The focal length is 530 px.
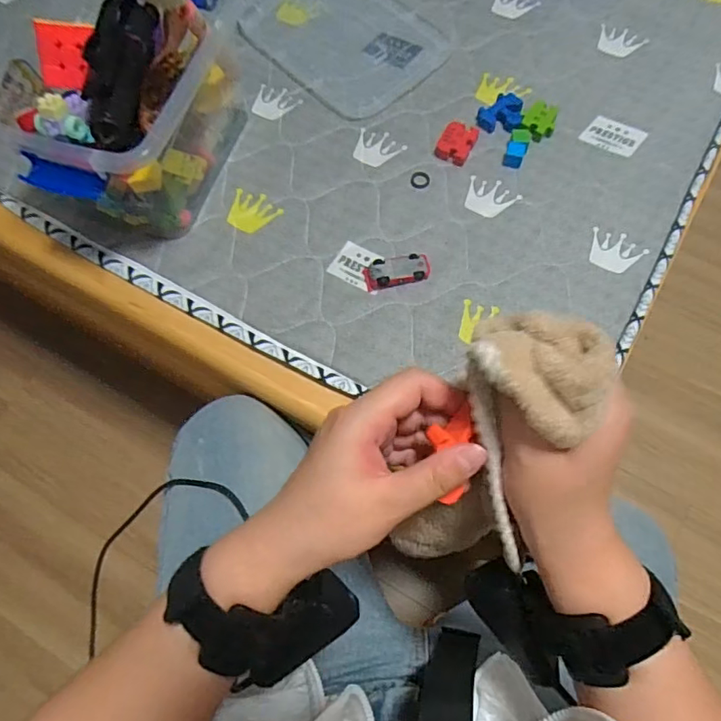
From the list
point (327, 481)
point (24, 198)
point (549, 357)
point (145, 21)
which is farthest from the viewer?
point (24, 198)

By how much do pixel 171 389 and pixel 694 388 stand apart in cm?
102.6

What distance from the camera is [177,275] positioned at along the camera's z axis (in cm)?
62.2

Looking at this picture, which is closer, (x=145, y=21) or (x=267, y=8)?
(x=145, y=21)

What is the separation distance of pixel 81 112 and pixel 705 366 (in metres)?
1.10

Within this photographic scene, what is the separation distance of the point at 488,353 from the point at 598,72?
66.4cm

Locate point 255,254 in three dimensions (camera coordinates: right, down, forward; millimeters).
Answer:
(-125, -125, 629)

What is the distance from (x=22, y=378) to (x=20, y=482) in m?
0.22

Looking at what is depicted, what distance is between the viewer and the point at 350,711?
278mm

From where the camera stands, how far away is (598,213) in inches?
24.74

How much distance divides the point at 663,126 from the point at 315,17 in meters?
0.48

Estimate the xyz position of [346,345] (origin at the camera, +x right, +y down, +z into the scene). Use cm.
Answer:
(-1.6, -1.6, 58.4)

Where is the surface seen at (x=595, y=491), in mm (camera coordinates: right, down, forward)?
(107, 60, 239)

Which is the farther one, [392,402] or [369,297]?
[369,297]

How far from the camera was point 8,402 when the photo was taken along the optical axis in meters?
1.07

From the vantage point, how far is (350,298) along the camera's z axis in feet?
1.98

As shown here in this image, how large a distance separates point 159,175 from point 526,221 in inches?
16.19

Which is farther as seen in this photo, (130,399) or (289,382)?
(130,399)

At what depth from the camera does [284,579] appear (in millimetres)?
248

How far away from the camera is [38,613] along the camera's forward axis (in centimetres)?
90.5

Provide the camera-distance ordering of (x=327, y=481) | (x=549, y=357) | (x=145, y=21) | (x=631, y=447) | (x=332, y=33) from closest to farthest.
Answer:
(x=549, y=357) → (x=327, y=481) → (x=145, y=21) → (x=332, y=33) → (x=631, y=447)

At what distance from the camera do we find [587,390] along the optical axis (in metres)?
0.21

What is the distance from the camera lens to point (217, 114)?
0.64 m
